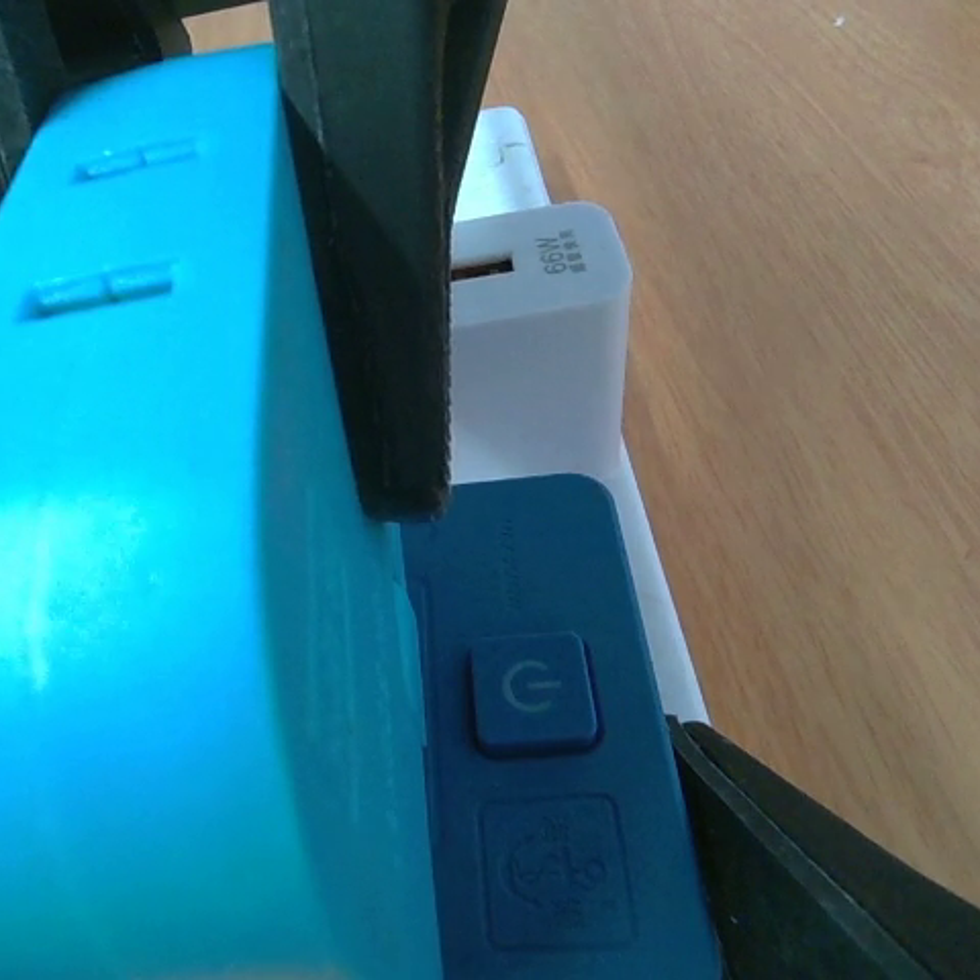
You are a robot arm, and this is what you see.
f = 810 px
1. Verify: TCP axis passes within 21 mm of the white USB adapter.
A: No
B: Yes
A
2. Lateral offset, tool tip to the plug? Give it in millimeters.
11 mm left.
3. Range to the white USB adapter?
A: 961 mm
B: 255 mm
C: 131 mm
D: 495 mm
C
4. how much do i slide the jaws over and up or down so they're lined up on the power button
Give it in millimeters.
14 mm right, 19 mm up.
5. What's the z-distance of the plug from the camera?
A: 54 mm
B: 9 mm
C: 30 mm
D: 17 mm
C
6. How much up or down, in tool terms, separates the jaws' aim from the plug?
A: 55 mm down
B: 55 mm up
B
